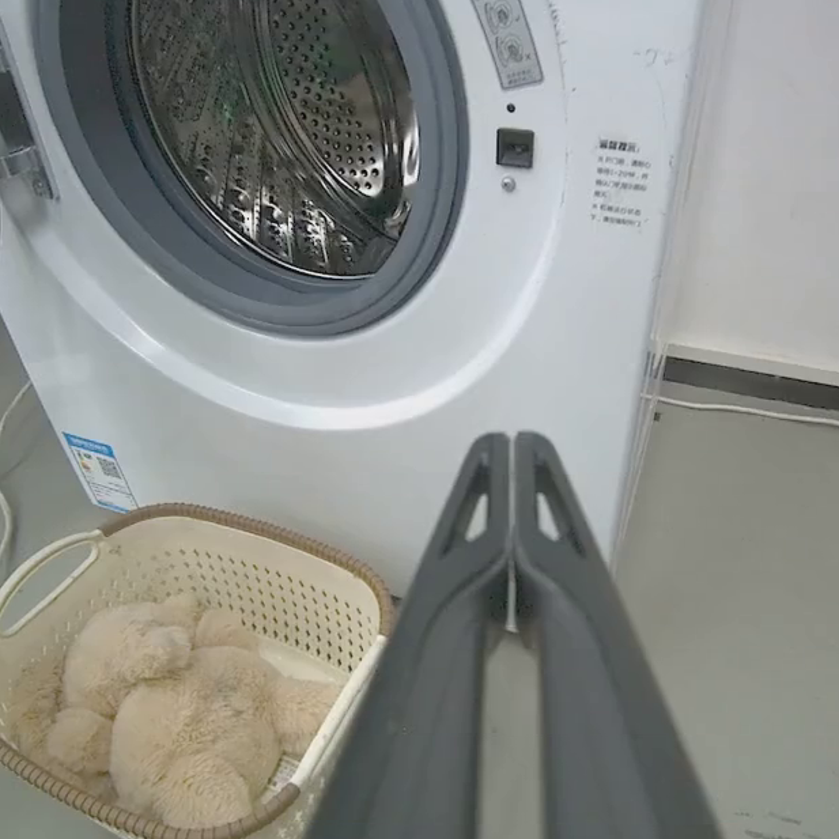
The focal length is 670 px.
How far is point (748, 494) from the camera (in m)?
0.853
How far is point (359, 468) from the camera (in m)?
0.577
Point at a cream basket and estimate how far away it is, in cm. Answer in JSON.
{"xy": [310, 598], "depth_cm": 60.4}
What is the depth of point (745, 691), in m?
0.632
